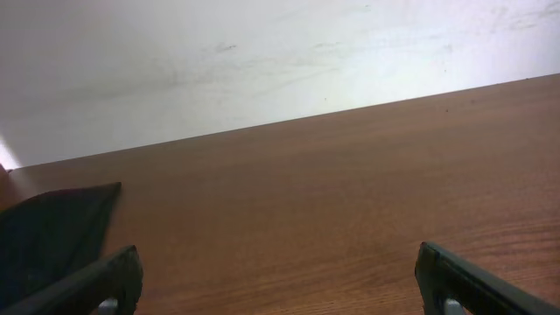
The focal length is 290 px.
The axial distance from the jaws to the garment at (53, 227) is 23 centimetres.
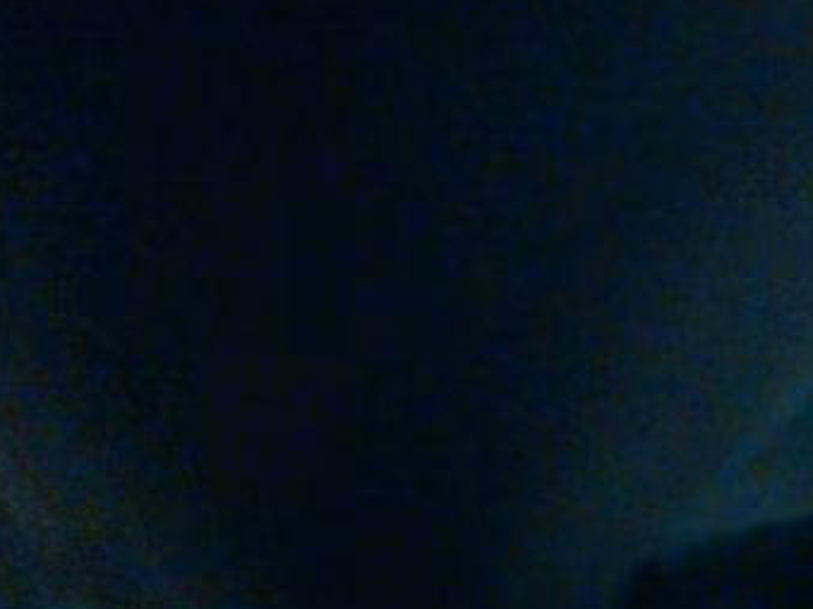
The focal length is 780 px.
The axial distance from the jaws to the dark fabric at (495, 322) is 11 centimetres.
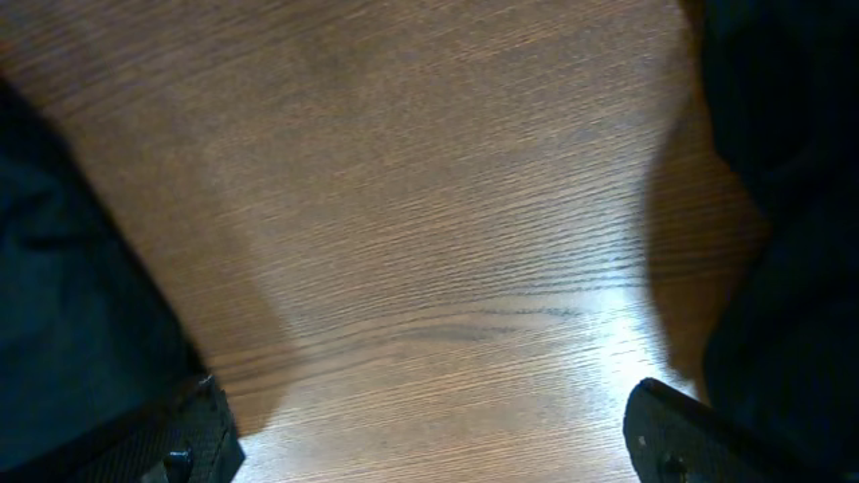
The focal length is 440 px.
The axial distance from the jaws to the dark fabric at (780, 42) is 11 centimetres.
